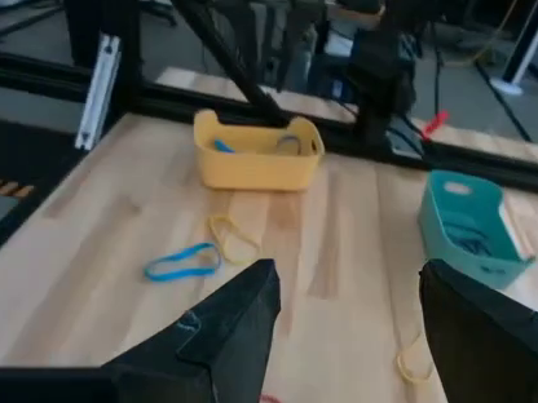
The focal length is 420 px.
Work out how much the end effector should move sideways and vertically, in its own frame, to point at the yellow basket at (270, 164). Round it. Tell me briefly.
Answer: It's 6 centimeters to the left and 7 centimeters down.
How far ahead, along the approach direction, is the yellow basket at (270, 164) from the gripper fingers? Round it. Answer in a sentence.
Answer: Ignoring sideways offset, the yellow basket at (270, 164) is ahead of the fingertips along the tool axis by 39 centimeters.
